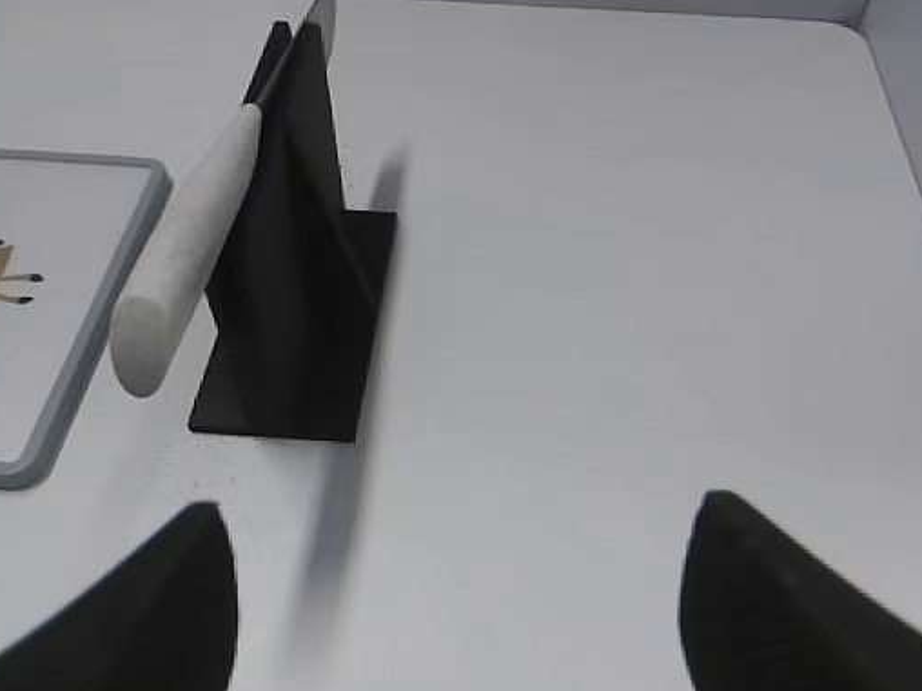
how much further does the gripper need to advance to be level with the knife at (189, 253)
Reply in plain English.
Ignoring sideways offset, the knife at (189, 253) is ahead of the fingertips along the approach axis by 17.7 centimeters.

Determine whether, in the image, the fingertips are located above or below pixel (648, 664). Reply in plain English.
The fingertips appear above pixel (648, 664) in the image.

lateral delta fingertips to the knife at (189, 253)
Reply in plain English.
To be in line with the knife at (189, 253), the fingertips should slide 8.4 centimeters to the left.

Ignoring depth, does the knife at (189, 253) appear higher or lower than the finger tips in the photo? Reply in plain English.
The knife at (189, 253) is higher in the photo.

